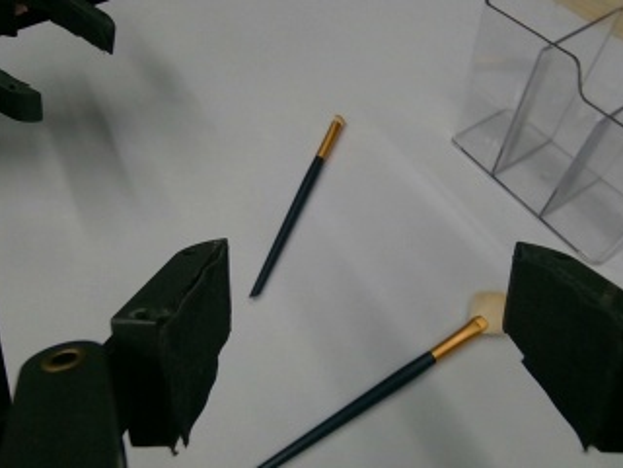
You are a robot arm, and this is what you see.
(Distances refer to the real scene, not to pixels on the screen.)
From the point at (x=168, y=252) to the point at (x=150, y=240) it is 1.7 centimeters.
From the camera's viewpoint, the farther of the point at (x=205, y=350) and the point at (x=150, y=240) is the point at (x=150, y=240).
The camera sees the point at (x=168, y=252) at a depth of 27.4 centimeters.
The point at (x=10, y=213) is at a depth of 30.6 centimeters.
